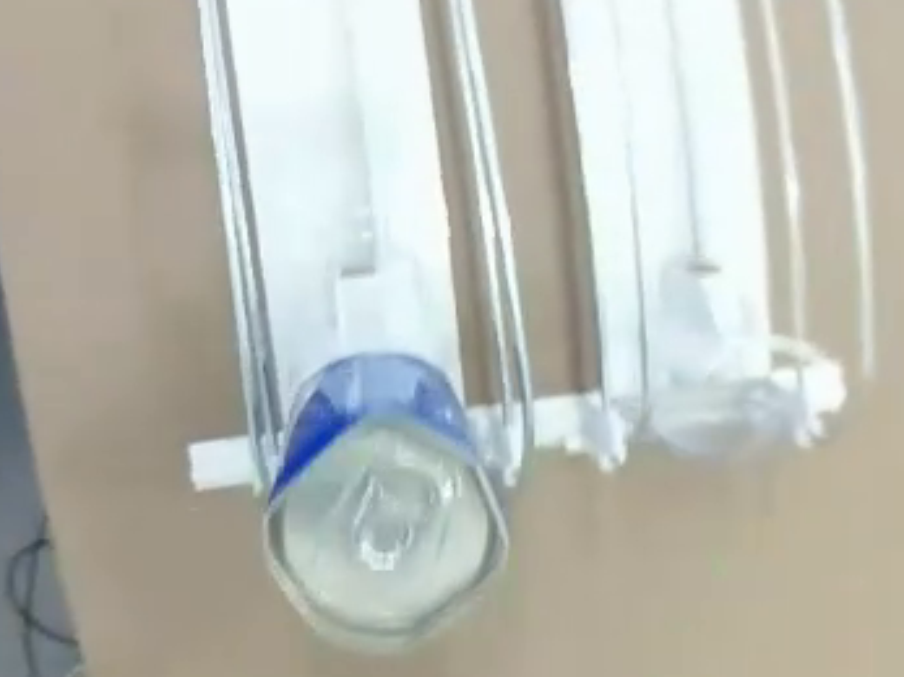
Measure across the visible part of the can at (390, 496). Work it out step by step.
True span ~ 5.0 cm
Edge pixels: (265, 545), (481, 461)
Span in pixels = sqrt((481 - 265)**2 + (545 - 461)**2) = 232 px
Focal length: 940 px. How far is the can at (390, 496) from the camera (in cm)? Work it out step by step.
Distance = focal length * true span / span in pixels = 940 * 5.0 / 232 = 20.3 cm
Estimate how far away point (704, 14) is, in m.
0.293
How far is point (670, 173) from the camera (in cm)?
30.8
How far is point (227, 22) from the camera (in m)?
0.297
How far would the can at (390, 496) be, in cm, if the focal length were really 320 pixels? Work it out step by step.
Distance = focal length * true span / span in pixels = 320 * 5.0 / 232 = 6.9 cm
